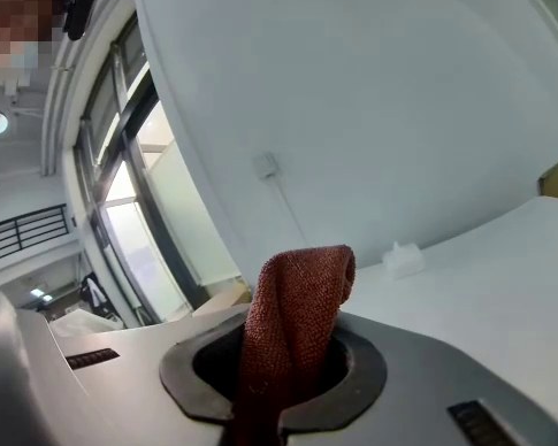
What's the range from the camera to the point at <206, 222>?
1.252 m
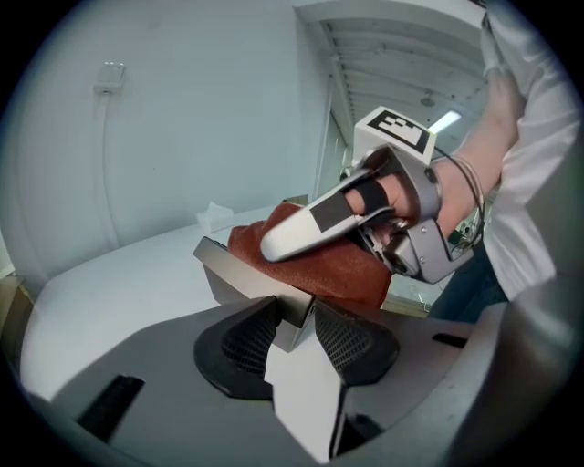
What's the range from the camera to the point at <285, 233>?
0.115 m
